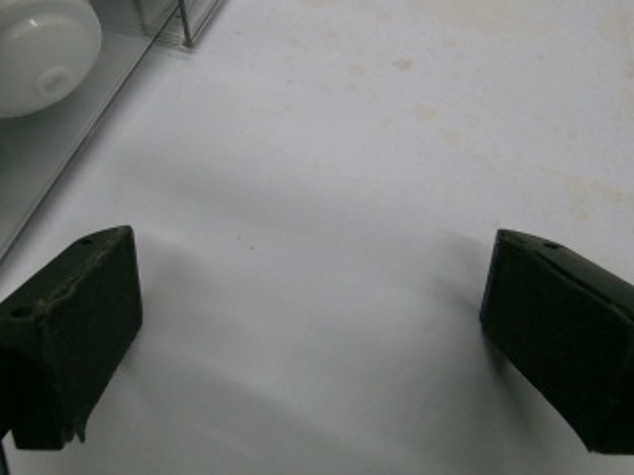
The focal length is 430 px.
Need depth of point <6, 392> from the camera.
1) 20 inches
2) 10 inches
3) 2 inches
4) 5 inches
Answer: 3
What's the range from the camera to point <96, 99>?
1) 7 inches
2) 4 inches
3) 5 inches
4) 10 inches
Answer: 3
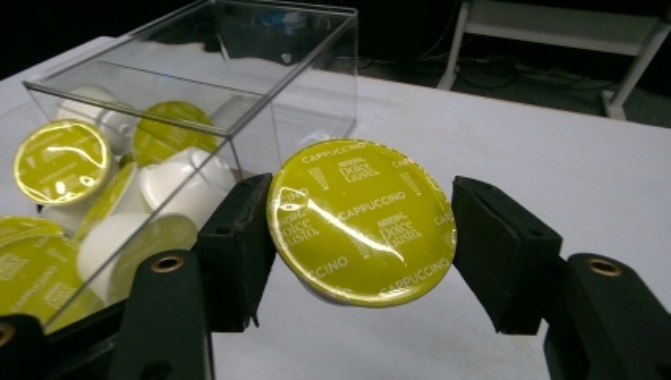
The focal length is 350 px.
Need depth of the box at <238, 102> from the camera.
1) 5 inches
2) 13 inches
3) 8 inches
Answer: 3
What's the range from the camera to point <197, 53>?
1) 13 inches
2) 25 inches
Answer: 1
